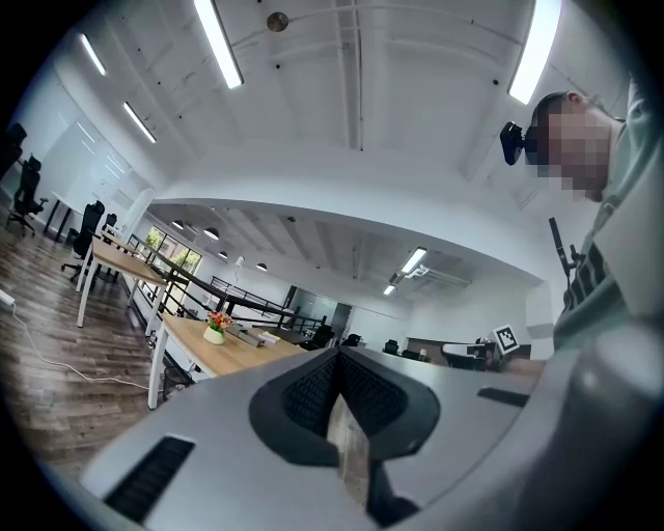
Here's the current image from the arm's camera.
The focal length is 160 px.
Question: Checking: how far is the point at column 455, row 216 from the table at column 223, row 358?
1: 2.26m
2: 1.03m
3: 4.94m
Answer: 1

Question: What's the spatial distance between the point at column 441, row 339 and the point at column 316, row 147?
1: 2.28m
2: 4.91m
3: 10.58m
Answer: 2

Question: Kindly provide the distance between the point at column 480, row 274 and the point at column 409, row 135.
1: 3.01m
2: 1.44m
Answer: 1

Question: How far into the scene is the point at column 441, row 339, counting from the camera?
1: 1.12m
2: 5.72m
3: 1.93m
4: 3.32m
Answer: 4

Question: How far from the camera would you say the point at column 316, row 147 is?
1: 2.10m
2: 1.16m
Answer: 1

